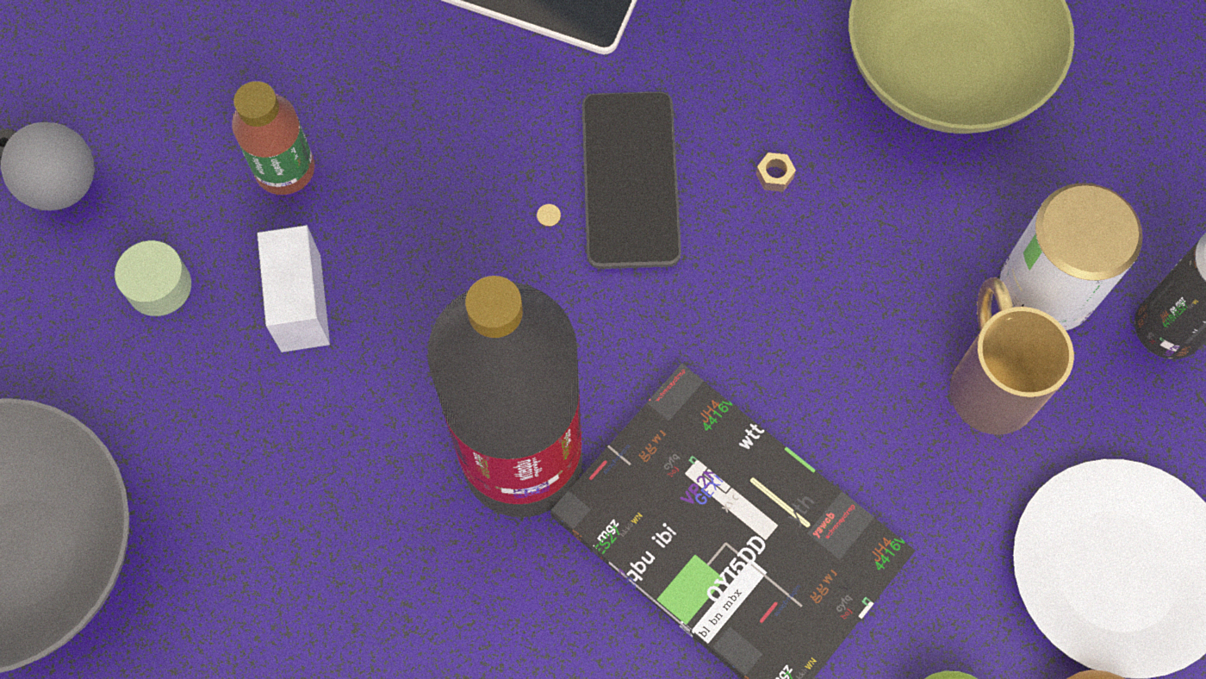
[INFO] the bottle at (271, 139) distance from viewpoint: 110.5 cm.
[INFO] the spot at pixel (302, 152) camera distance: 114.8 cm.
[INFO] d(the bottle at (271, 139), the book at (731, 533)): 43.9 cm.
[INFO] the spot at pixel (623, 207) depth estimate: 116.7 cm.
